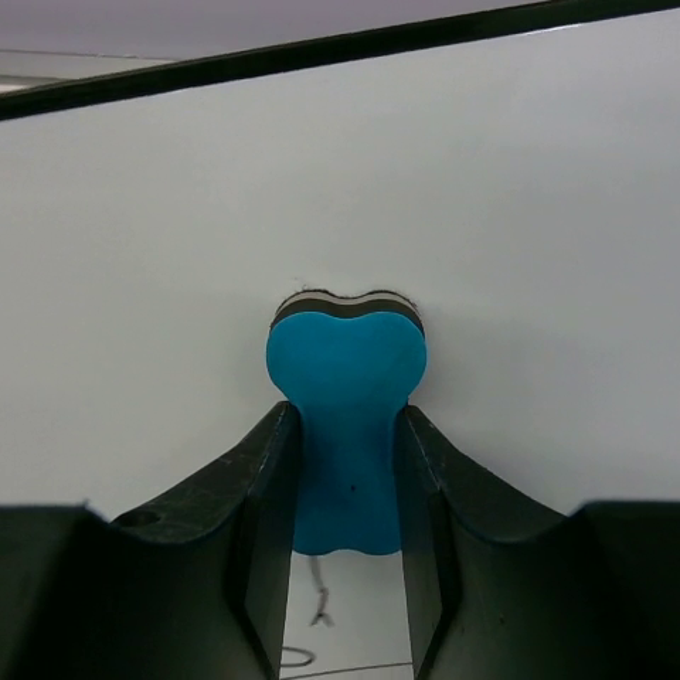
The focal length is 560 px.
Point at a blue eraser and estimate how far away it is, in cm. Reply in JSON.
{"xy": [347, 374], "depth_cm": 13.6}
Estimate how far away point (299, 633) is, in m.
0.18
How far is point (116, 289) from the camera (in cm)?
15.0
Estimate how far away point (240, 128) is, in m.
0.13
